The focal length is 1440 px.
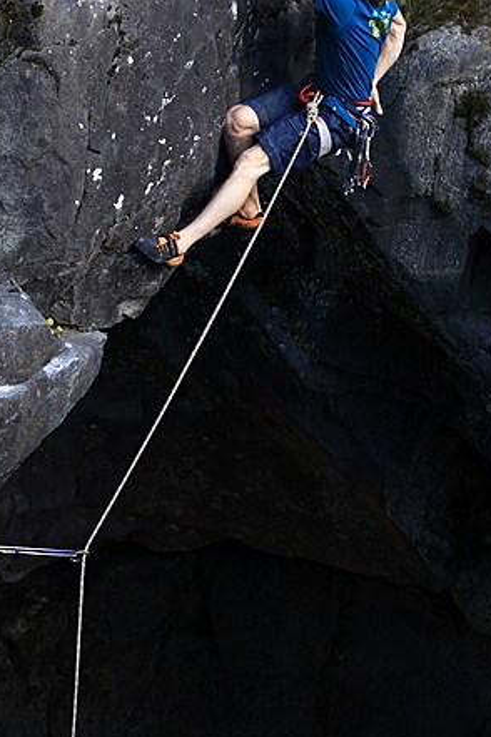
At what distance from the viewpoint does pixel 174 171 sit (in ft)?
20.3

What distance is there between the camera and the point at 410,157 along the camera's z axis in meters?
7.01

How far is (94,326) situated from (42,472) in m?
4.39

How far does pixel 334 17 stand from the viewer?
601 centimetres

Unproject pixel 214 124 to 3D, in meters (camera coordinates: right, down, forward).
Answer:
(-0.13, -1.06, 6.27)

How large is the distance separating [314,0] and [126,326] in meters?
3.82

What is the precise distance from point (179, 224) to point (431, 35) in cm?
162

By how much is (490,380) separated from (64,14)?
3.29 meters

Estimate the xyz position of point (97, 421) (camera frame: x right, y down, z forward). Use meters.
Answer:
(-1.05, 0.38, 10.38)

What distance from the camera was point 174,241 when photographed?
20.5 feet

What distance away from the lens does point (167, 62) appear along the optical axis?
579 cm

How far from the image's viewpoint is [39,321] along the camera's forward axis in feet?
18.7

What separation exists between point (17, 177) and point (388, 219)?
234 cm

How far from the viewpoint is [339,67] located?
6.18 meters

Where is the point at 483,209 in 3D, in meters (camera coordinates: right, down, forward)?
(1.16, -0.78, 6.98)

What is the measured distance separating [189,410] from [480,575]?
2.31 metres

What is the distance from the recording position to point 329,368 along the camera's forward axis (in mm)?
8709

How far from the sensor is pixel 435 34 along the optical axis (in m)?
6.96
